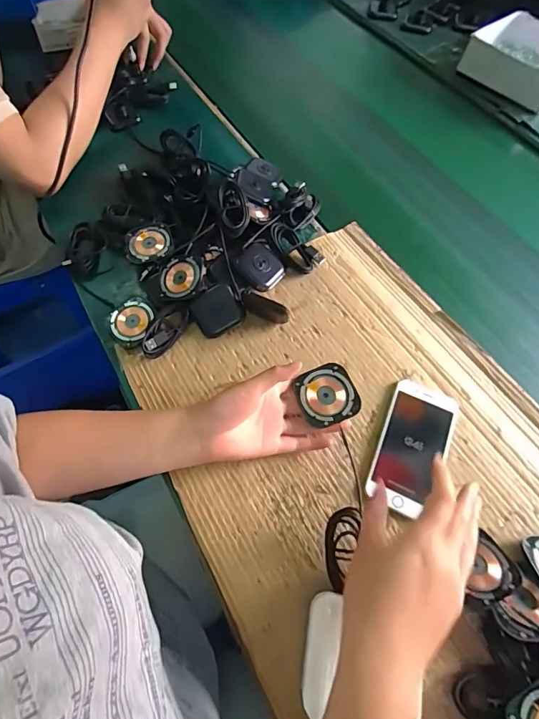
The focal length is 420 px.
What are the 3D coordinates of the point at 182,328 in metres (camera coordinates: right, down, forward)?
(-0.112, -0.046, 0.511)

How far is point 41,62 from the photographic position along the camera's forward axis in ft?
2.390

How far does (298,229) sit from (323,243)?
0.040 meters

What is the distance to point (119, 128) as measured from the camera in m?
0.644

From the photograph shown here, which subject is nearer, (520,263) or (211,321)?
(211,321)

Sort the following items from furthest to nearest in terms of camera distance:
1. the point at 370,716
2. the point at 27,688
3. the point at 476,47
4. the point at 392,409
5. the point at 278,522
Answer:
the point at 476,47, the point at 392,409, the point at 278,522, the point at 370,716, the point at 27,688

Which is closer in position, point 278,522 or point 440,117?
point 278,522

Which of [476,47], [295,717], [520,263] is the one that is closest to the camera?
[295,717]

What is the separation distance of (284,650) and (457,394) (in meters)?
0.308

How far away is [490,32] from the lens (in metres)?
0.753

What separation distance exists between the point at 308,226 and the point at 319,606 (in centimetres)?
44.1

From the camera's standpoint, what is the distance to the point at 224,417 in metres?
0.411

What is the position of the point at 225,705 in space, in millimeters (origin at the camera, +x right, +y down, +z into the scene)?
(-59, 384, 531)

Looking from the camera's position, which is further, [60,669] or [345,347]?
[345,347]

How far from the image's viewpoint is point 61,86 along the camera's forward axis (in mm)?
512

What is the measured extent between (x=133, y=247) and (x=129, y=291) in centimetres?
5.8

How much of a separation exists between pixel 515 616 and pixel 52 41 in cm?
106.3

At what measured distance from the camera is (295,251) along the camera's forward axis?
0.561 meters

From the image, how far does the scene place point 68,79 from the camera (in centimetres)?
50.9

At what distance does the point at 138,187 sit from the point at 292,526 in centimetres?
49.5

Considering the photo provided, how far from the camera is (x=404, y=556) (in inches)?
13.26

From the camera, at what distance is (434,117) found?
774 mm

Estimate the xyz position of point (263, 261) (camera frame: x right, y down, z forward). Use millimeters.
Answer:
(-13, -131, 526)
